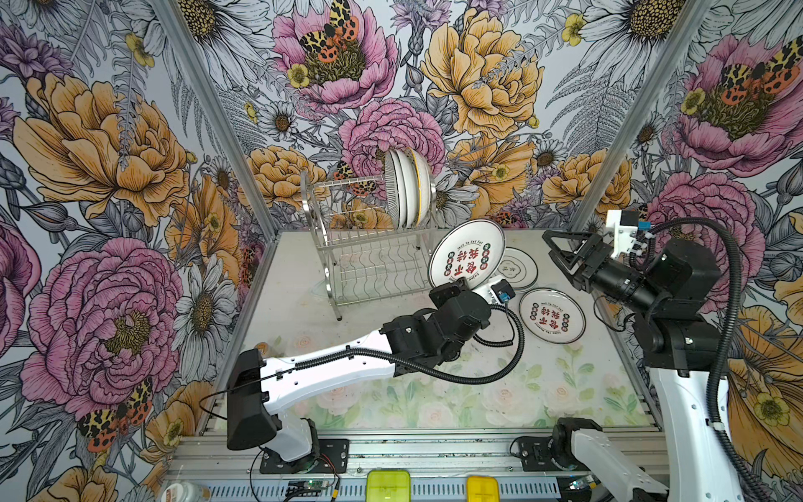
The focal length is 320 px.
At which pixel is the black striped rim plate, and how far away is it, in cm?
(394, 175), 72.3 cm
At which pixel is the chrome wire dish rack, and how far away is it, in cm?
(343, 187), 112.6 cm
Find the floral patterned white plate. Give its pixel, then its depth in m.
(546, 312), 1.008 m
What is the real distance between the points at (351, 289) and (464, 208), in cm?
52.6
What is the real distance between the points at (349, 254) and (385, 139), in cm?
39.8
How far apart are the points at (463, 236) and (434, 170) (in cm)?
40.1
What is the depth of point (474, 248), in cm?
71.1
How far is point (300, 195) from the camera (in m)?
1.140
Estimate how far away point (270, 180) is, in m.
1.098
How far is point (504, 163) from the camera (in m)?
1.055
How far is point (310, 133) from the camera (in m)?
0.973
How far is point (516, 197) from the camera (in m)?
1.168
